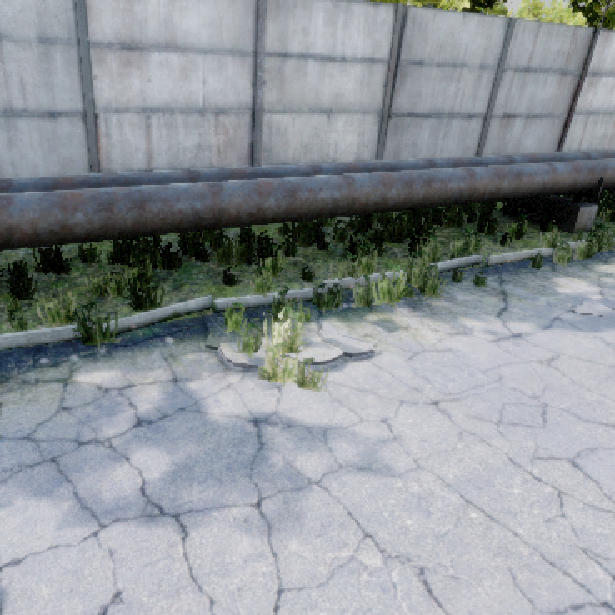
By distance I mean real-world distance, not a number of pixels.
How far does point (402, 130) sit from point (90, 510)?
33.2 ft

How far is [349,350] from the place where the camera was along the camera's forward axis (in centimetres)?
547

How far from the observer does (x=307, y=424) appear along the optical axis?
4323 mm

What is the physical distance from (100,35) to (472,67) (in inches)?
301

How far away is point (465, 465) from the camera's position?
4043mm

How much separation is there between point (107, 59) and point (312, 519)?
293 inches

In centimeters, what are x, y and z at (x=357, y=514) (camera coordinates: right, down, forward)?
(31, 135, 347)

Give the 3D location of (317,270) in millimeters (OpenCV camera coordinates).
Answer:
(103, -513, 7797)

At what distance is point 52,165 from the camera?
7.96m

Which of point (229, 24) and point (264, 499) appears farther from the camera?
point (229, 24)

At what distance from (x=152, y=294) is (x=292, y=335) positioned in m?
2.24

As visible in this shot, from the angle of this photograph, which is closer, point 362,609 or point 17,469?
point 362,609

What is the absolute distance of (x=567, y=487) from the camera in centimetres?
394

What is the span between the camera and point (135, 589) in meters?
2.76

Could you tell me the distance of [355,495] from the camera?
3620 millimetres

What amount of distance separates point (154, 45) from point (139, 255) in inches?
148

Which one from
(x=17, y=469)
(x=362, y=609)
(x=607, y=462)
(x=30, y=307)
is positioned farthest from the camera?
(x=30, y=307)

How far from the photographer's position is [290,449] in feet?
13.1

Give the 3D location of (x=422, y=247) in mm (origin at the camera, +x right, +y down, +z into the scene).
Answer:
(1697, -891, 8399)

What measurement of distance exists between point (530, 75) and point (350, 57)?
495 cm

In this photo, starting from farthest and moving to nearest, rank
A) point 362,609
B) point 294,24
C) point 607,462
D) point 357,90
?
point 357,90
point 294,24
point 607,462
point 362,609

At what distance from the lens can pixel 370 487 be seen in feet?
12.2

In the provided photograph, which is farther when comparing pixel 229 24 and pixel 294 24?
pixel 294 24
